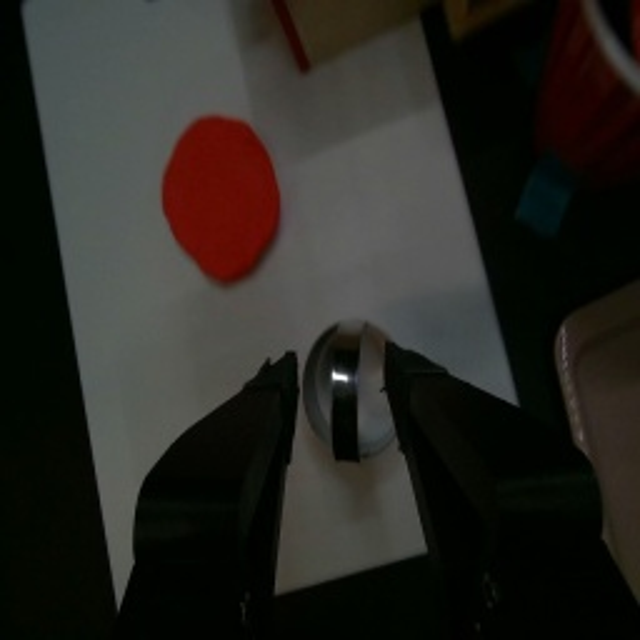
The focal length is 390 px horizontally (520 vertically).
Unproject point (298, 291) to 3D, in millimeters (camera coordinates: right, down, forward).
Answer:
(-12, -14, 255)

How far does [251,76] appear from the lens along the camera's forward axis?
27.3 centimetres

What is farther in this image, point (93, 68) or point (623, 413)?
point (93, 68)

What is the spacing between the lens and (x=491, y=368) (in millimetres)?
231

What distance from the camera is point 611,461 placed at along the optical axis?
217 mm

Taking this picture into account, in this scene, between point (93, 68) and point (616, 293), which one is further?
point (93, 68)

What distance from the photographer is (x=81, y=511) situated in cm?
27.8

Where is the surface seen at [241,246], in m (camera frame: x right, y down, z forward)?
(-0.050, -0.037, 0.256)

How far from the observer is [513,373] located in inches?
8.98

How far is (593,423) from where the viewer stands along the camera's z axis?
21.9 centimetres

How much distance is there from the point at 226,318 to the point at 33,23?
0.816ft

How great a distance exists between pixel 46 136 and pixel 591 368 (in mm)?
397

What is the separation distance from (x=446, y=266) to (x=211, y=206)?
155 mm

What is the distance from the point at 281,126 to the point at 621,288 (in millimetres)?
218

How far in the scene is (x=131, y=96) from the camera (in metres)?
0.292

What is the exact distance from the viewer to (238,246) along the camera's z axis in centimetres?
25.7

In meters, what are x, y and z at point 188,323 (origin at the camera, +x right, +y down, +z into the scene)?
(-0.088, 0.002, 0.267)

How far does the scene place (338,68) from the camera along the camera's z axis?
0.853ft

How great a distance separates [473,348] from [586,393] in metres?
0.064

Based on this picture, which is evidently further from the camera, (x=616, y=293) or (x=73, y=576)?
(x=73, y=576)

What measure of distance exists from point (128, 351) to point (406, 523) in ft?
0.674
